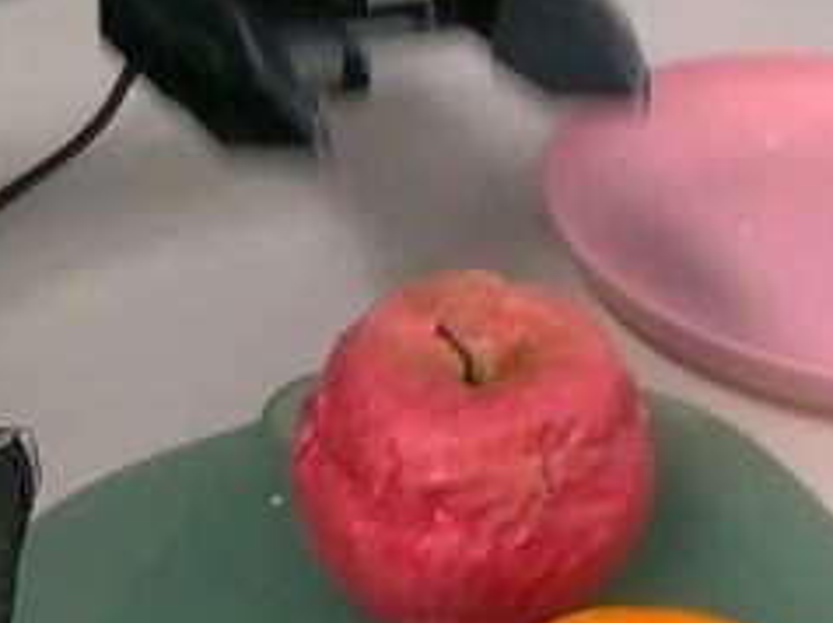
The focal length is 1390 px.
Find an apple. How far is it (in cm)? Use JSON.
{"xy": [477, 432], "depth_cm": 27.4}
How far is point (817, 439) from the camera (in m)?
0.368
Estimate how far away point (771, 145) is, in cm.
49.0
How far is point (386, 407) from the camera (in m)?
0.278
